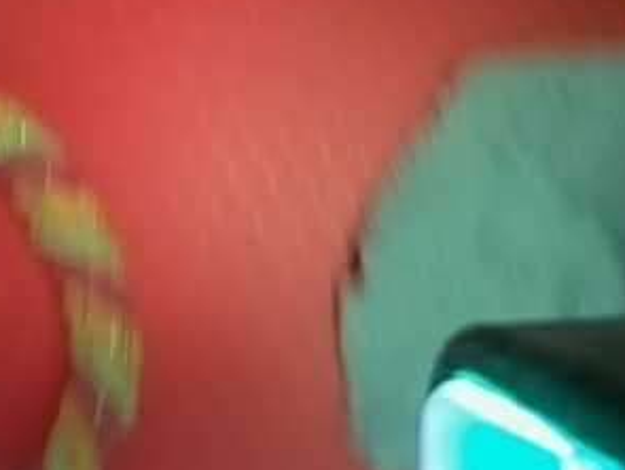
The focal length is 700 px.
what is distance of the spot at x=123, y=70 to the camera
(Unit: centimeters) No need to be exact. Approx. 18 cm.
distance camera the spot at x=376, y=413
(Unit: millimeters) Approx. 188 mm.
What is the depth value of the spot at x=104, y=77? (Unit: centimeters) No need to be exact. Approx. 18 cm.
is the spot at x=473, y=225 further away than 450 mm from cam Nope.
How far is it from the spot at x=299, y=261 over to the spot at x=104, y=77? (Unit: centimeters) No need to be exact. Approx. 7 cm.
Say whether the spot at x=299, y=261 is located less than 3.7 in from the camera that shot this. Nope.
